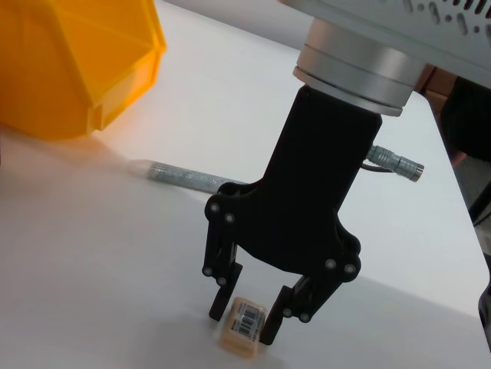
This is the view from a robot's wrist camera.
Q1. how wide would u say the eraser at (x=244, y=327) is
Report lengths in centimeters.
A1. 2.2 centimeters

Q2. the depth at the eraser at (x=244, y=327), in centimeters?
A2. 28.3 centimeters

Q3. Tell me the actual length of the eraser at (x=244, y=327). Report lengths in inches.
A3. 1.3 inches

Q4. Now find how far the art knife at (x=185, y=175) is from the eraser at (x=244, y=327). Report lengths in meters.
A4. 0.141 meters

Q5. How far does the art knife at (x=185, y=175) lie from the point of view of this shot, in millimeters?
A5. 377 millimeters

